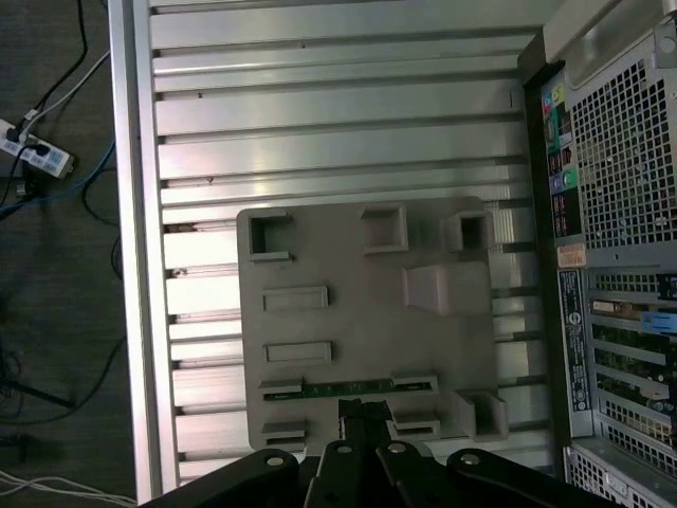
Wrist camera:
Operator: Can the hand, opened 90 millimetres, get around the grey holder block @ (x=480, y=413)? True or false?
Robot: true
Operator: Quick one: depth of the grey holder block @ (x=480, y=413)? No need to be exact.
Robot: 34 centimetres
